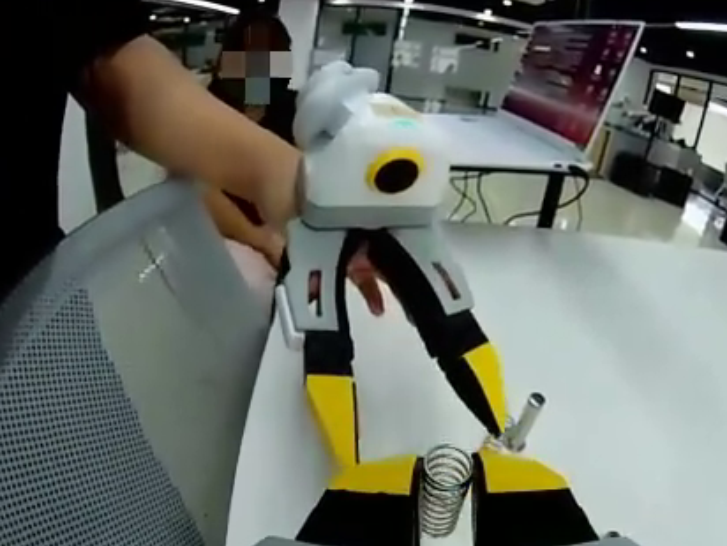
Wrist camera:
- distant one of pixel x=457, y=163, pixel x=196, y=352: Pixel x=457, y=163
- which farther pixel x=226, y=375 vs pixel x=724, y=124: Pixel x=724, y=124
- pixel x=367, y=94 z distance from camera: 16.9 cm
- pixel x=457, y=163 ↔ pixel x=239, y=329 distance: 32.4 cm
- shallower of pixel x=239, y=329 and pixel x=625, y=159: Pixel x=239, y=329
